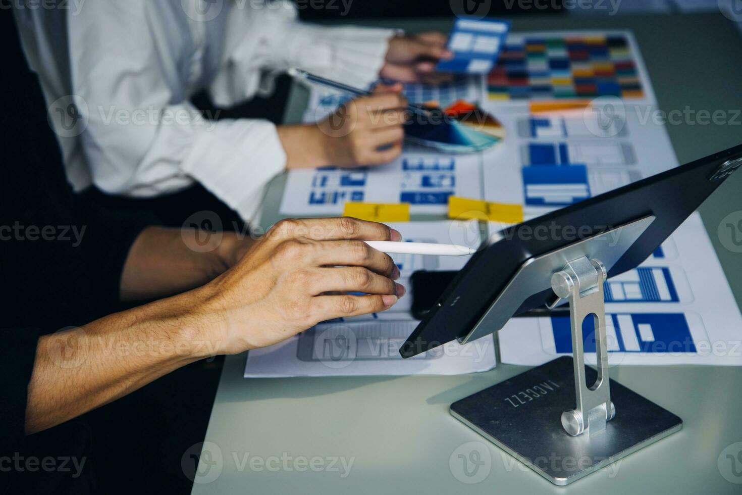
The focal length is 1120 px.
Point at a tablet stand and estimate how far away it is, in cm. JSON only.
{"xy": [562, 385], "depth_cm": 81.8}
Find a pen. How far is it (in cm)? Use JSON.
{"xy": [341, 86], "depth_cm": 108.4}
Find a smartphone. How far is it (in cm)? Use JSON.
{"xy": [439, 283], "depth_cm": 90.3}
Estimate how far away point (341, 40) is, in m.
1.25
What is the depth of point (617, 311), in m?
0.88
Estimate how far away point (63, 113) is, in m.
1.11
